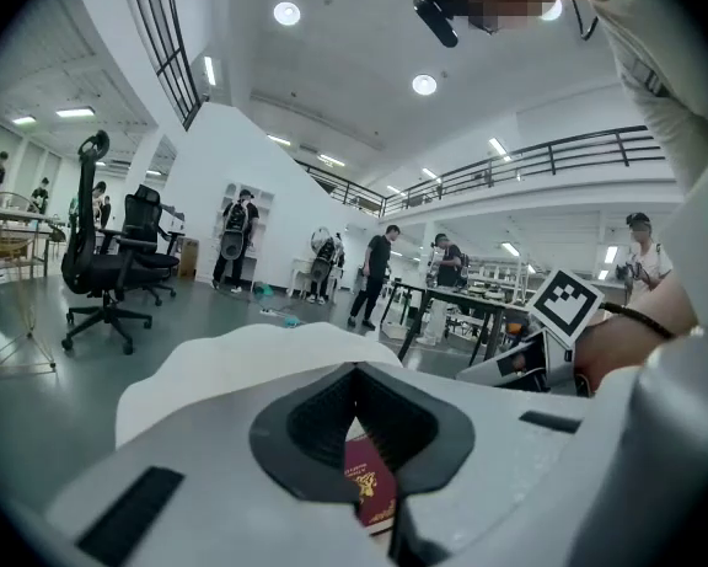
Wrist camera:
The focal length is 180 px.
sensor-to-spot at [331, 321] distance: 255 cm.
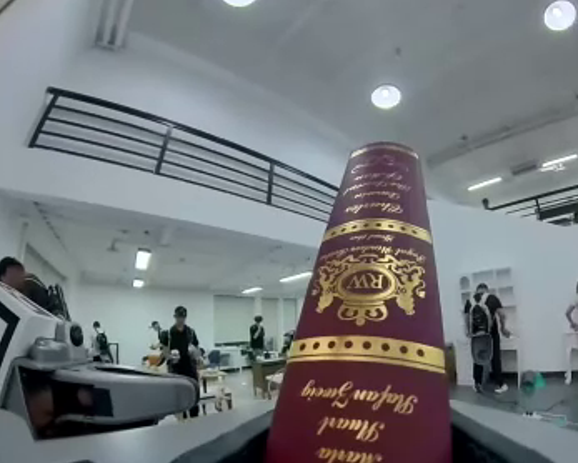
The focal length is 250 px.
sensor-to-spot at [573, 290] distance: 210 cm.
